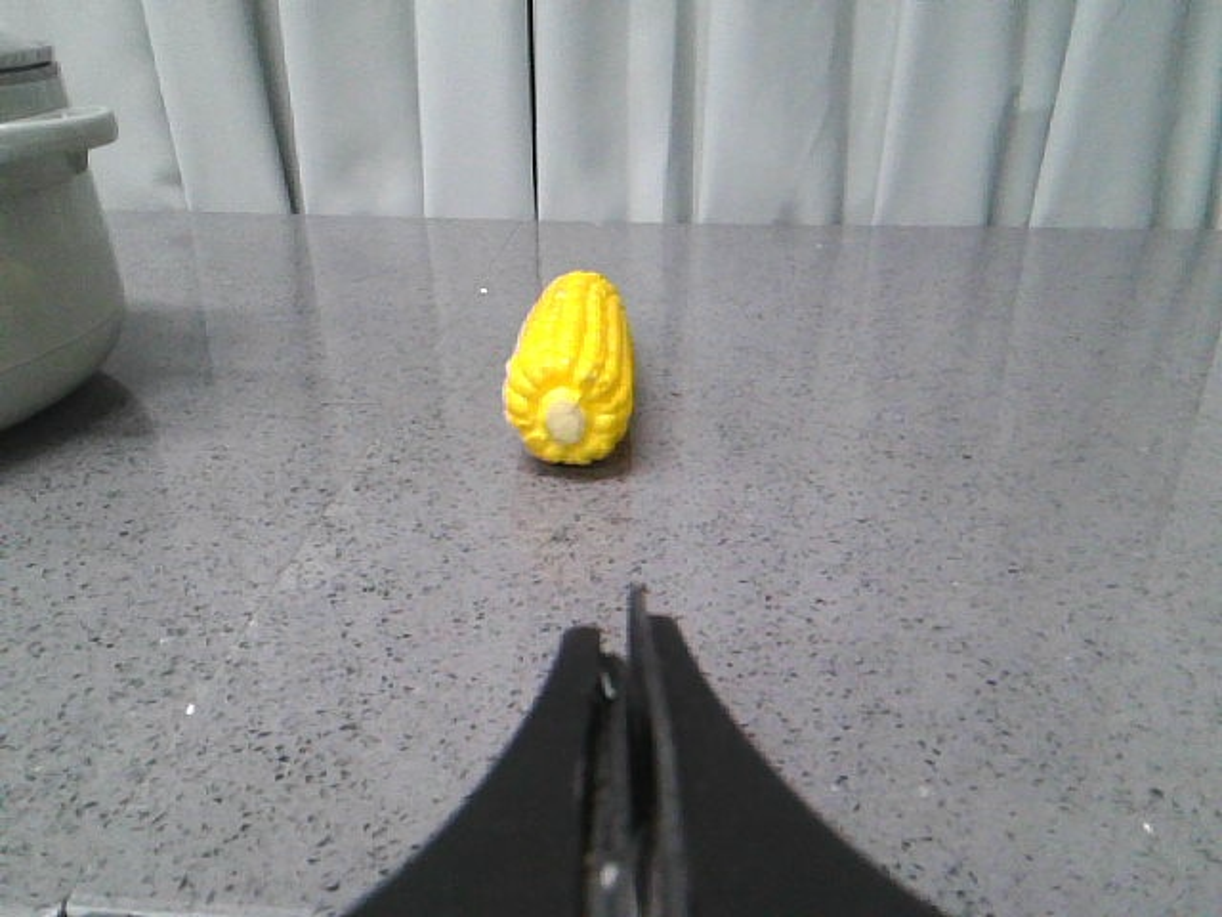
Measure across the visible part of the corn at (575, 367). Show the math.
Physical span ≈ 4.9 cm
Edges: (506, 367), (632, 367)
Span in pixels = 632 − 506 = 126 px
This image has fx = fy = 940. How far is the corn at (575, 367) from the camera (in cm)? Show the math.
Distance from the camera = focal length × physical span ÷ span in pixels = 940 × 4.9 ÷ 126 = 36.6 cm
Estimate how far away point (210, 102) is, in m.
0.729
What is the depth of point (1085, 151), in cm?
71.6
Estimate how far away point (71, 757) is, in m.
0.224
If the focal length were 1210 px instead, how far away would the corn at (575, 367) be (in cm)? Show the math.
Distance from the camera = focal length × physical span ÷ span in pixels = 1210 × 4.9 ÷ 126 = 47.1 cm
